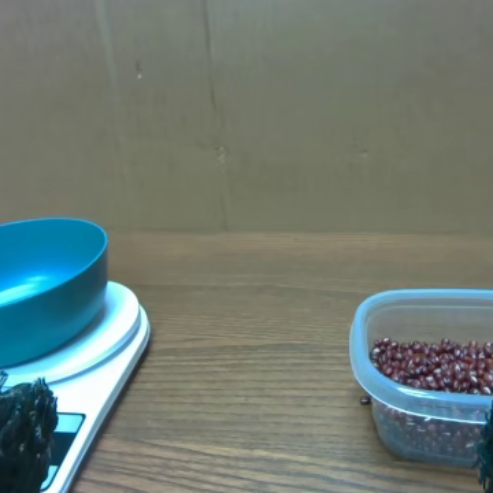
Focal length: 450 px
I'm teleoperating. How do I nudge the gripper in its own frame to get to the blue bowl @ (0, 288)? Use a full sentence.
The gripper should go 26.6 cm left, 14.4 cm down and 29.5 cm forward.
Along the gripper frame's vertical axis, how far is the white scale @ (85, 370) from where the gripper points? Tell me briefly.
It's 16.3 cm down.
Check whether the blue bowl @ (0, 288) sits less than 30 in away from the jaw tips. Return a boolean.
True
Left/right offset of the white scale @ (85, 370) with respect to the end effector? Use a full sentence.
The lateral offset of the white scale @ (85, 370) from the gripper fingertips is 15.0 cm left.
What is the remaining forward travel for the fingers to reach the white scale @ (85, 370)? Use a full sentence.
Measured along the approach axis, the fingertips are short of the white scale @ (85, 370) by 20.2 cm.
